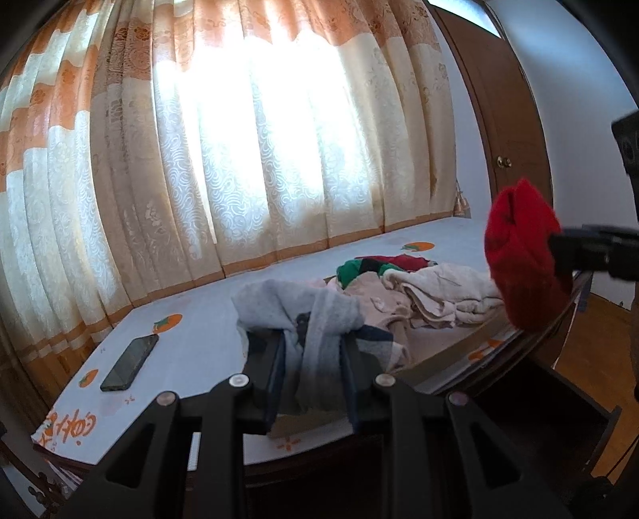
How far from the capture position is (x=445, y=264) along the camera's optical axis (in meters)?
0.272

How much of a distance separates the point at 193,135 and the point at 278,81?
0.935ft

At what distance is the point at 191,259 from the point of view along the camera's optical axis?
2.111ft

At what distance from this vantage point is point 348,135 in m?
0.638

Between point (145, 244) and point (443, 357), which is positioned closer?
point (443, 357)

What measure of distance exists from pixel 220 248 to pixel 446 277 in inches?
23.26

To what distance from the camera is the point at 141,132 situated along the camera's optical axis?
1.557ft

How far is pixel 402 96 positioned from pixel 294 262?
66.0cm

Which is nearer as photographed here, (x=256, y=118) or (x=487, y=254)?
(x=487, y=254)

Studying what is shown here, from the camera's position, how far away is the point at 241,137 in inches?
22.26

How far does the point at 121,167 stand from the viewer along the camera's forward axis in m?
0.480

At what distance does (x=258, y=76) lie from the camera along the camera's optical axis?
19.92 inches

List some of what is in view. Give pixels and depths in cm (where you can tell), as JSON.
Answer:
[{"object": "phone", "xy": [130, 361], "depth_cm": 32.5}, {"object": "grey garment", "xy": [320, 311], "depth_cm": 10.9}, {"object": "bench", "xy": [192, 319], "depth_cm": 46.4}, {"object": "drawer", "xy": [559, 407]}]

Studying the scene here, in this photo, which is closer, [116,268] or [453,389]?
[453,389]

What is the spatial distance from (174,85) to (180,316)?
0.638 metres

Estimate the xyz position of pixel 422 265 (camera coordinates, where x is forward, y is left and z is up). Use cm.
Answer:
(34.7, -16.7, 1.2)

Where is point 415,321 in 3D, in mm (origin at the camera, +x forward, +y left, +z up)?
(283, -128, -60)

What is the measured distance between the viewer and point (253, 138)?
1.882 ft
